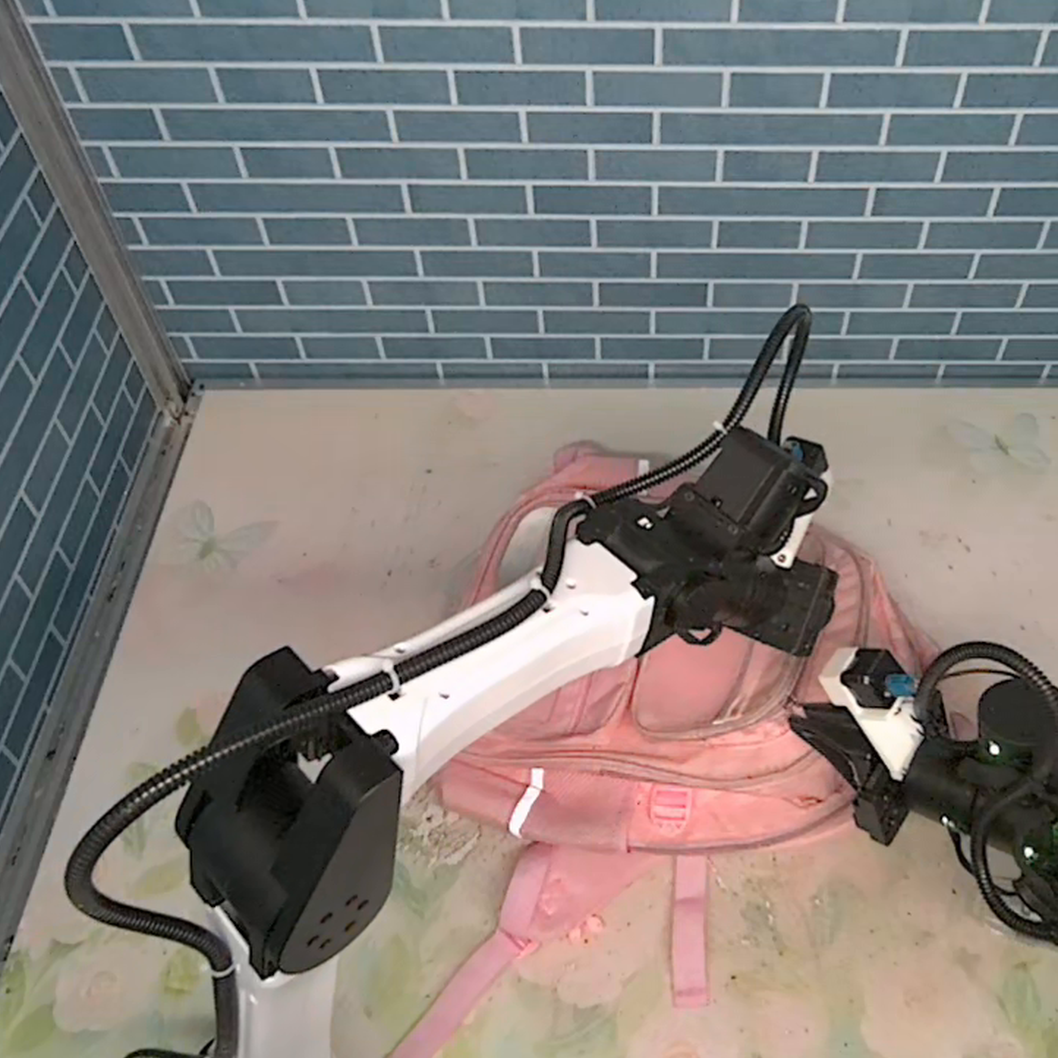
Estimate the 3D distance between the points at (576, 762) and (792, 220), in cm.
58.5
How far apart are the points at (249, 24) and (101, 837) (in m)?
0.754
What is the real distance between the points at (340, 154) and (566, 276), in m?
0.256
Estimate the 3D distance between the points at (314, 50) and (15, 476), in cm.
46.3
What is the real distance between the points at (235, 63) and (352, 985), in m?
0.790
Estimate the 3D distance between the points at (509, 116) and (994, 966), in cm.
84.1
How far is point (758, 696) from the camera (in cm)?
82.1
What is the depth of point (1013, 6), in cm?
93.0
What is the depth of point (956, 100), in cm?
99.9
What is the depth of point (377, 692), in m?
0.500
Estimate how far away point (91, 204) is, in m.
1.057
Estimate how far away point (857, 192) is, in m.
1.077
